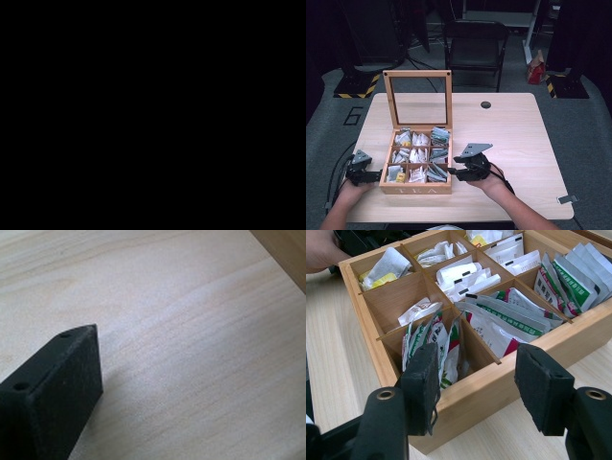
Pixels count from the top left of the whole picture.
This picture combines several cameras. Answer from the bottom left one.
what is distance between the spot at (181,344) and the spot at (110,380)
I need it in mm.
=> 35 millimetres
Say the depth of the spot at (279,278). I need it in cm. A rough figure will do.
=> 15 centimetres
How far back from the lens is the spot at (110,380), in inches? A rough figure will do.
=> 5 inches
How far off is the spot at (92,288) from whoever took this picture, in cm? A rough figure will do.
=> 16 centimetres
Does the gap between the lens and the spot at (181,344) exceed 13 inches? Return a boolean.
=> false
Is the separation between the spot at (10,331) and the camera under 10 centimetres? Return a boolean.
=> false
